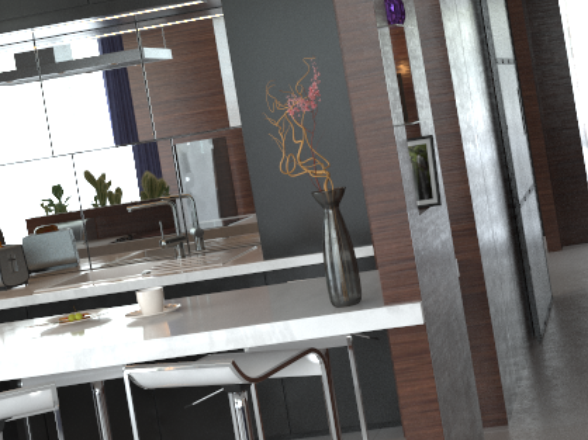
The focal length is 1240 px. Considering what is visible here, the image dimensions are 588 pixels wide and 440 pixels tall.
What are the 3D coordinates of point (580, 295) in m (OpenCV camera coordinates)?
(1.70, 0.46, 7.30)

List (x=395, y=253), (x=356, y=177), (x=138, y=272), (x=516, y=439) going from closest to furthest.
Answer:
1. (x=395, y=253)
2. (x=516, y=439)
3. (x=356, y=177)
4. (x=138, y=272)

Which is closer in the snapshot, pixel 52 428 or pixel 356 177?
pixel 356 177

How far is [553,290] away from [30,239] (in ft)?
10.6

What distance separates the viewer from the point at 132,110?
5.78m

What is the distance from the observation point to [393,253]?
3500 millimetres

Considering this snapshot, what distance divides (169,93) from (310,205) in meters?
1.01

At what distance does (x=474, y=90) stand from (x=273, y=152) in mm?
970

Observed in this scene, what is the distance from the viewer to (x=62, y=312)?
546cm

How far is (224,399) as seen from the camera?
5.32 meters

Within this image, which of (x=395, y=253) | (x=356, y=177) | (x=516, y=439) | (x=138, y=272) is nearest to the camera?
(x=395, y=253)

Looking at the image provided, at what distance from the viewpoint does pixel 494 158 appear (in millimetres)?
5792

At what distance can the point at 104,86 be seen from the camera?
19.0ft

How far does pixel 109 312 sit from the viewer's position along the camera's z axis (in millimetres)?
4437

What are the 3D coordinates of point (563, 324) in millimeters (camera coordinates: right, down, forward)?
(1437, 560, 6592)

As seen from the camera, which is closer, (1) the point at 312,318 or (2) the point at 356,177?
(1) the point at 312,318

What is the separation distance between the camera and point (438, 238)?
154 inches

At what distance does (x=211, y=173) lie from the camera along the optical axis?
19.4 ft

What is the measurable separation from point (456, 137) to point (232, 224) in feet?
4.90

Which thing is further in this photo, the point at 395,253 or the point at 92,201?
the point at 92,201

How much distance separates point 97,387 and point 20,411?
80 cm

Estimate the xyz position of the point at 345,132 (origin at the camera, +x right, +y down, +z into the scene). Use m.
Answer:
(0.21, -0.35, 5.05)

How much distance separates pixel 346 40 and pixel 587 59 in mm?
7511
